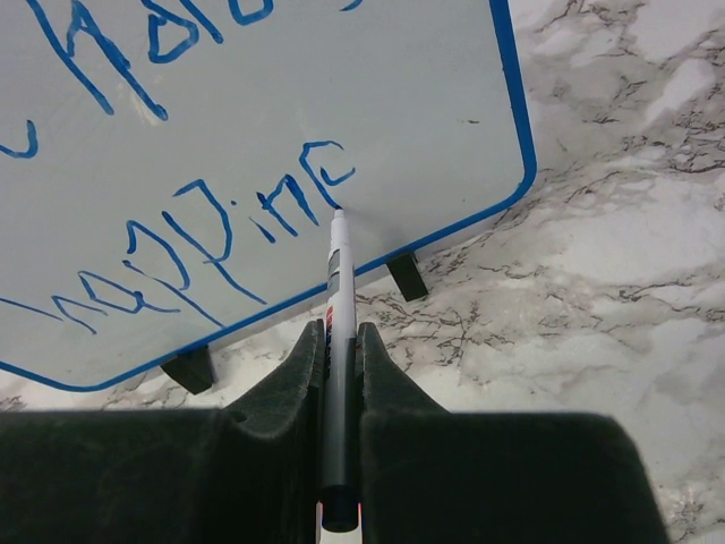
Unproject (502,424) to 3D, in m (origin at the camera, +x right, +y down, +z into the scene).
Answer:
(0.011, 0.012, 0.035)

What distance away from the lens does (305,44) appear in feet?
0.45

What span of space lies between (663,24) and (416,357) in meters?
0.22

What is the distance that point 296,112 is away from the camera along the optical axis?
0.505 feet

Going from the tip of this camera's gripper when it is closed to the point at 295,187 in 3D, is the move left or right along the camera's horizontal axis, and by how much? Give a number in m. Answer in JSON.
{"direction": "left", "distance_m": 0.023}

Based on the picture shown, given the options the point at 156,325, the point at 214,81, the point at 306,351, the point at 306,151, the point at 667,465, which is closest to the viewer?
the point at 306,351

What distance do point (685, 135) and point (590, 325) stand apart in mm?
107

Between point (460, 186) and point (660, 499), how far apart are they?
16.4cm

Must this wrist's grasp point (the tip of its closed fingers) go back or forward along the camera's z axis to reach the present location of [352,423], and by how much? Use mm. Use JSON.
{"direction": "back", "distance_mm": 47}

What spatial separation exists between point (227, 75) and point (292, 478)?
12.2 cm

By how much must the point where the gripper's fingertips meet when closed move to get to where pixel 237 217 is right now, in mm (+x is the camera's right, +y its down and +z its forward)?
(-48, -44, 37)

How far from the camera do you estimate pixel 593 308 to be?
0.713 ft

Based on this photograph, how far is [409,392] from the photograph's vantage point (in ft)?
0.29

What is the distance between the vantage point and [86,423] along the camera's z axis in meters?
0.04

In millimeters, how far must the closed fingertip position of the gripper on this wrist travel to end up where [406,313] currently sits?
100

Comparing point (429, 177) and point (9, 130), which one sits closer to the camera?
point (9, 130)

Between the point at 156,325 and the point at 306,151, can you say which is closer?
the point at 306,151

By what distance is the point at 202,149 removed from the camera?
0.517 ft

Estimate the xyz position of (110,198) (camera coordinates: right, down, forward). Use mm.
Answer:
(-98, -29, 169)

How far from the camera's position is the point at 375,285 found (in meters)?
0.25

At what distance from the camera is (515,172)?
0.623ft

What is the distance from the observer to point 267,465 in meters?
0.05

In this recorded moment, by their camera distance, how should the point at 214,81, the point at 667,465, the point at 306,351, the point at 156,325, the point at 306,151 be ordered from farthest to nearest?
1. the point at 156,325
2. the point at 667,465
3. the point at 306,151
4. the point at 214,81
5. the point at 306,351

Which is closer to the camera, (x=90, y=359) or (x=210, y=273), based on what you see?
(x=210, y=273)

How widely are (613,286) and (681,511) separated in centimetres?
10.2

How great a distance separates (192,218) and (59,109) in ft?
0.19

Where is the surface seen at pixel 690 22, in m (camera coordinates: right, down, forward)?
(0.170, -0.133, 0.230)
